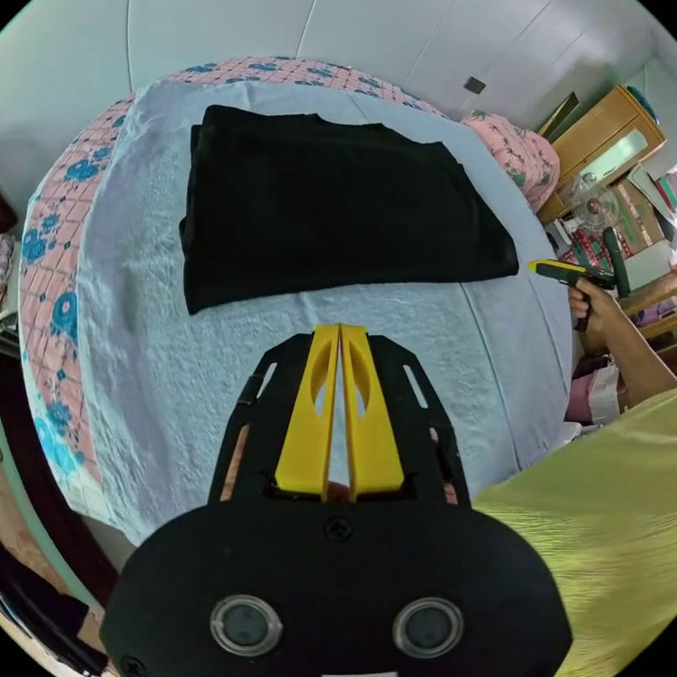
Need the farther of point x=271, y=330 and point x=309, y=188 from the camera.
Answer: Point x=309, y=188.
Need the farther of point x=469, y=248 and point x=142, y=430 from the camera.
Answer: Point x=469, y=248.
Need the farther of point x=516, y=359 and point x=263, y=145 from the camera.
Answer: Point x=516, y=359.
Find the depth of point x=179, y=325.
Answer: Roughly 10.7 inches.
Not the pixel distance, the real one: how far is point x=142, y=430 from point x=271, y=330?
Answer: Roughly 7.7 inches.
